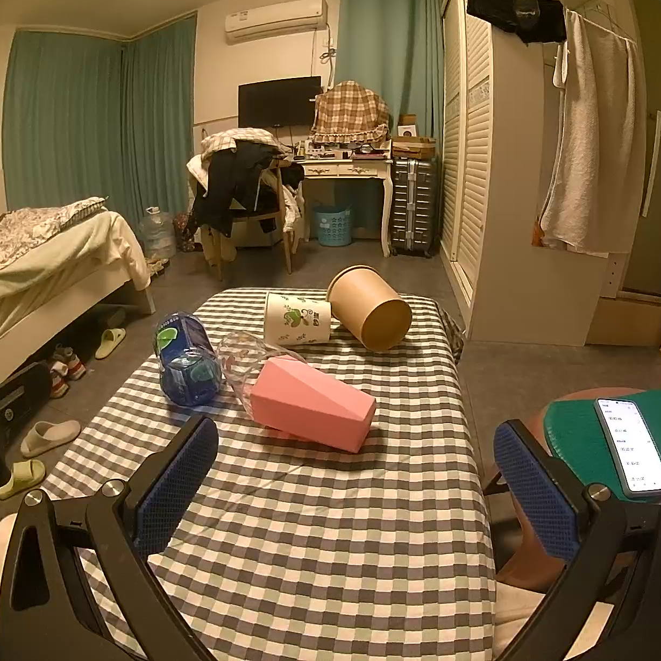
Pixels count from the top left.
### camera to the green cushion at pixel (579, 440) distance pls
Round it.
32 cm

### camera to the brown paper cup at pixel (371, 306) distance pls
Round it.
38 cm

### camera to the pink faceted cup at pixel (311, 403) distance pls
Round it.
26 cm

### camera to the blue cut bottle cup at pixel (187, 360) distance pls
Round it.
29 cm

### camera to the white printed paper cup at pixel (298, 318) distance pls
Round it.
40 cm

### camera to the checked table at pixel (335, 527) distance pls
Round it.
21 cm

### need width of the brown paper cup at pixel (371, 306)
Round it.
7 cm

